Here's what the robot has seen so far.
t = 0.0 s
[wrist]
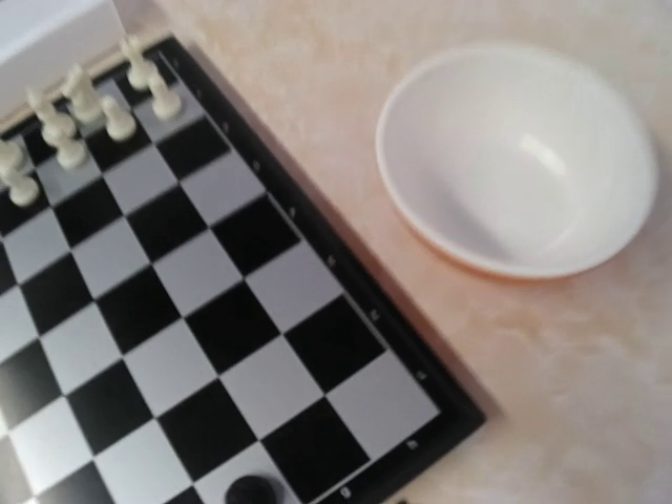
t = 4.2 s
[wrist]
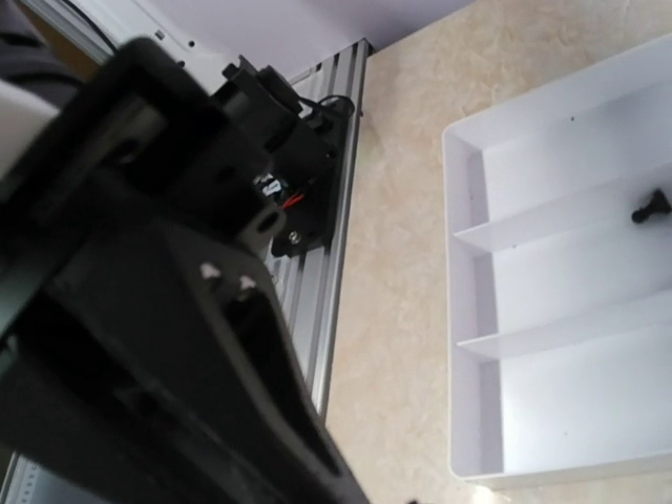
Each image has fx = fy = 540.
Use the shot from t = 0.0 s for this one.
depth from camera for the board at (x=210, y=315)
Approximately 22.8 centimetres.

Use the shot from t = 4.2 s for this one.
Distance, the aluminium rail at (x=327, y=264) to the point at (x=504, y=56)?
Around 25.3 centimetres, point to point.

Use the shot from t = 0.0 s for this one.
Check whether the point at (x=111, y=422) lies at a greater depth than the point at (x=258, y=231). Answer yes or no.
No

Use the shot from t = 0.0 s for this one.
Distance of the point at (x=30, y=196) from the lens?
The depth is 25.9 centimetres.

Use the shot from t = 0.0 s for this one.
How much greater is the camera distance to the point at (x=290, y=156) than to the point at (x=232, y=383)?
Around 6.9 centimetres, I think.

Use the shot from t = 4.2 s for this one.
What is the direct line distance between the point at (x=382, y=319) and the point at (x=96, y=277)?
Roughly 32.3 centimetres in a straight line.

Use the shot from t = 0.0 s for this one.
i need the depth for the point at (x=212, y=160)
Roughly 26.5 centimetres.

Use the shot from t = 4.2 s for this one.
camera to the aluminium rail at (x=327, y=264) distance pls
Depth: 47.1 centimetres.

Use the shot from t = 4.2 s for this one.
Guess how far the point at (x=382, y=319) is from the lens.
I'd say 39.9 centimetres.

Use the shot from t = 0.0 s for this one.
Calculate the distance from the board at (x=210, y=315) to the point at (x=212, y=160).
Roughly 8.3 centimetres in a straight line.

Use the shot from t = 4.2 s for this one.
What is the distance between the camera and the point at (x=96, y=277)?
The camera is 8.9 centimetres from the point at (x=96, y=277).

